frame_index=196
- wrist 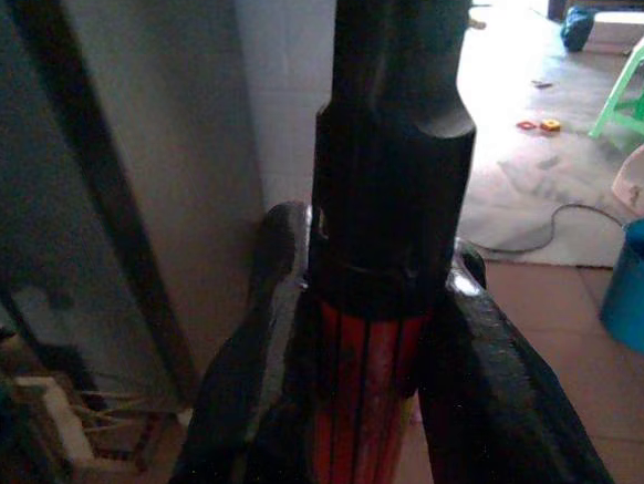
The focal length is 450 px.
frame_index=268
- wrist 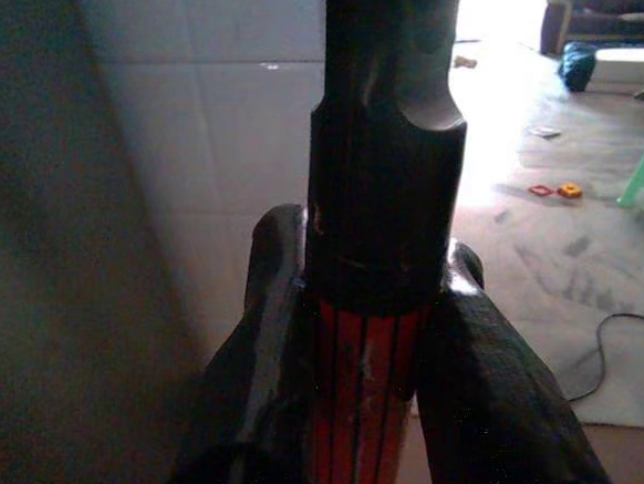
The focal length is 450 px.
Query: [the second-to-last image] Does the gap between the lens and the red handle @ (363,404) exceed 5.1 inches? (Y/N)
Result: N
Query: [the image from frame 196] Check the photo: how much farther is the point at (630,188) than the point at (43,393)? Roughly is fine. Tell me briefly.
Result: Something like 32 inches.
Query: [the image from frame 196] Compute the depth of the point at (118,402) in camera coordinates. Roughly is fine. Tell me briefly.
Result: Depth: 33 inches.
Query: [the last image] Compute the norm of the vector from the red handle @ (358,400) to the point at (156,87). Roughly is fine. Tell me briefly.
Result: Around 25 inches, point to point.
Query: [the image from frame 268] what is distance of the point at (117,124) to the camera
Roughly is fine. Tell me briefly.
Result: Roughly 24 inches.
